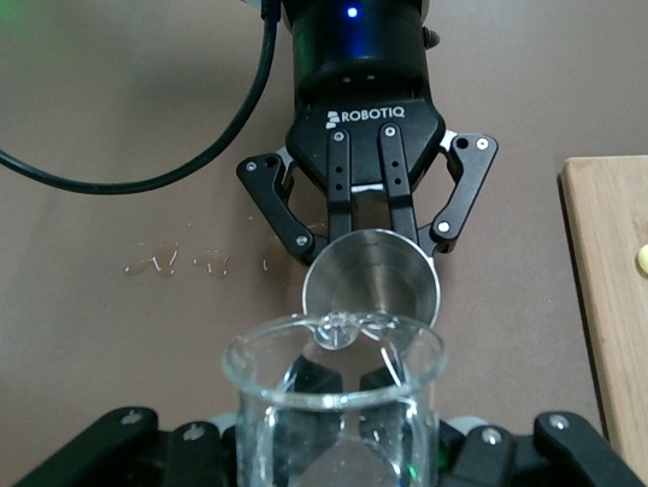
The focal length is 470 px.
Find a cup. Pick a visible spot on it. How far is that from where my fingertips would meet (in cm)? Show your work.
Where the fingertips would meet: at (357, 391), depth ≈ 16.4 cm
Cup: at (339, 423), depth ≈ 10.5 cm
Forward = object depth − fingertip depth = 10.5 − 16.4 = -5.9 cm
Right of the fingertips ≈ 0.0 cm
Down from the fingertips ≈ -1.4 cm
Straight-line distance = √(forward² + right² + down²) = √((-5.9)² + 0.0² + (-1.4)²) = 6.1 cm
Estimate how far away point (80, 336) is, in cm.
31.2
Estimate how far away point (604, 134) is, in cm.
35.4
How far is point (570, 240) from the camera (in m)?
0.319
